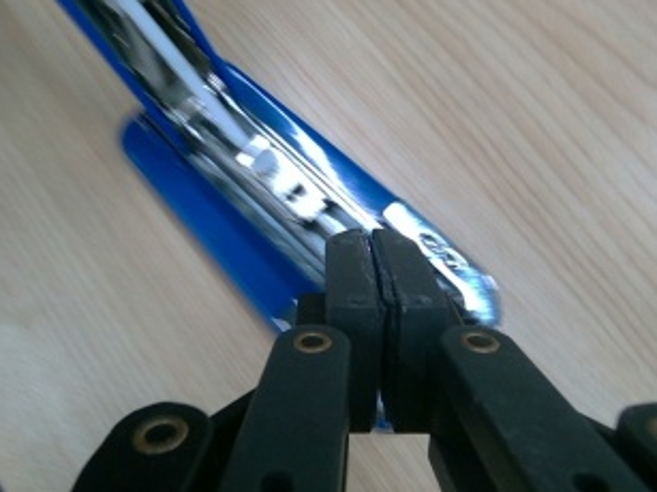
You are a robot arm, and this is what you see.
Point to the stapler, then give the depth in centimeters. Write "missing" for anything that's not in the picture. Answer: 232,172, 14.2 cm
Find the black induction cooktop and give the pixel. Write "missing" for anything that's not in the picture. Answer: missing
